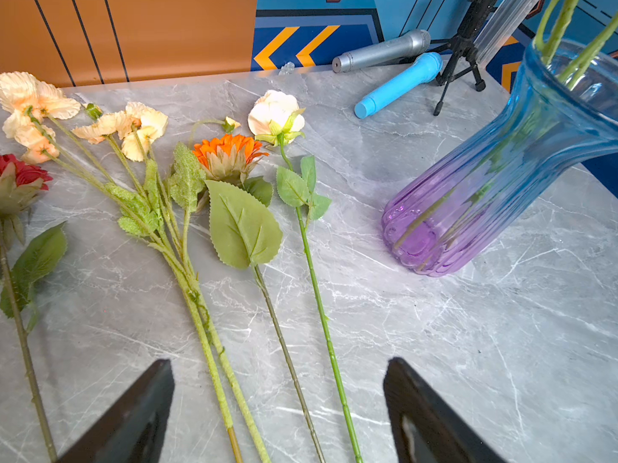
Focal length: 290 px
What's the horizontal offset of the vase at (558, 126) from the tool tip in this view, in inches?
right 7.1 inches
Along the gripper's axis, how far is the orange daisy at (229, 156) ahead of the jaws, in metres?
0.229 metres
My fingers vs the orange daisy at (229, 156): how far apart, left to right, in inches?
left 2.2 inches
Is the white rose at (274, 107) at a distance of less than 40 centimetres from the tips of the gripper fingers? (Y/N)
Y
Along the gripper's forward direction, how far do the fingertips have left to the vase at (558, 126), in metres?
0.126 metres
